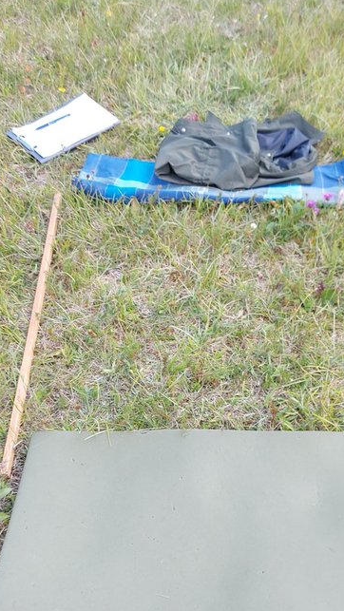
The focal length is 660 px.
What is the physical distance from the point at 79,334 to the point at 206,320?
0.47 meters

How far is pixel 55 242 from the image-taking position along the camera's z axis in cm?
278

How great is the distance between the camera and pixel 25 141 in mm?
3257

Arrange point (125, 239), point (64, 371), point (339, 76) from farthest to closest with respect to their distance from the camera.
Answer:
point (339, 76)
point (125, 239)
point (64, 371)

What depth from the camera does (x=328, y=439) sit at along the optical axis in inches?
78.7

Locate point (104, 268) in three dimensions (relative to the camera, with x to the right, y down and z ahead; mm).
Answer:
(-266, -139, 2676)

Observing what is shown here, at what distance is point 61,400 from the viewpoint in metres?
2.24

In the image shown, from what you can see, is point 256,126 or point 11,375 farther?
point 256,126

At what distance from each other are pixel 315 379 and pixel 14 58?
2588mm

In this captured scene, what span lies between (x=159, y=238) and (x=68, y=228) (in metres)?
0.39

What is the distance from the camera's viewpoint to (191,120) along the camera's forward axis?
3194 millimetres

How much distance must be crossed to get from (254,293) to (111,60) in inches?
72.7

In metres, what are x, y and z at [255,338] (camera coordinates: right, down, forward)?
(0.30, 0.12, 2.34)

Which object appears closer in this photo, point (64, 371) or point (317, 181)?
point (64, 371)

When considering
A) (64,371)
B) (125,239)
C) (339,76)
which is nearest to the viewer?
(64,371)

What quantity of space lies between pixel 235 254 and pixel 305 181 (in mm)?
488

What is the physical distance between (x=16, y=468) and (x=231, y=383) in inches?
29.7

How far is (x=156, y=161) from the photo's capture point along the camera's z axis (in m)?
2.94

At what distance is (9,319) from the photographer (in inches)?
99.4

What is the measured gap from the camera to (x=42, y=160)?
10.4 ft

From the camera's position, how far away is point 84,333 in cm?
245

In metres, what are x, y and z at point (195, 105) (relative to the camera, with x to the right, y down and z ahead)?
(0.12, -0.96, 3.38)

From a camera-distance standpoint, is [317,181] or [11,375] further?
[317,181]
